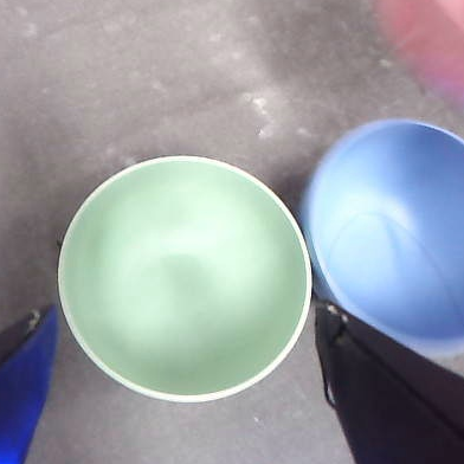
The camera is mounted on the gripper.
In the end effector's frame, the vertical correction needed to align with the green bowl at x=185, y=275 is 4 inches down.
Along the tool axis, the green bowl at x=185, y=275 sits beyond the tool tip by 10 inches.
